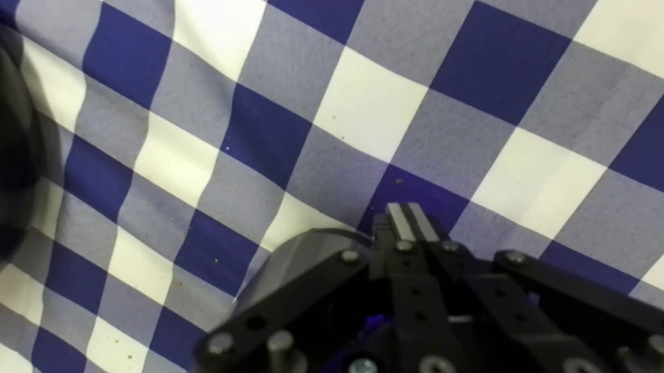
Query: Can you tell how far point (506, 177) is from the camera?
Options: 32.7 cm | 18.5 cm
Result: 18.5 cm
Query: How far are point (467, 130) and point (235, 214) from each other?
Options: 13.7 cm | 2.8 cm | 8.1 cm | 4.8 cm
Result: 13.7 cm
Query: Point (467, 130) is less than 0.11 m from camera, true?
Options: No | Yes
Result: No
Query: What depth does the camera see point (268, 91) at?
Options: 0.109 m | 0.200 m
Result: 0.200 m
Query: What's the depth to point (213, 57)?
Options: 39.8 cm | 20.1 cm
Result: 20.1 cm
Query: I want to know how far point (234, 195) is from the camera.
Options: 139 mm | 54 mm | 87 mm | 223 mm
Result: 223 mm
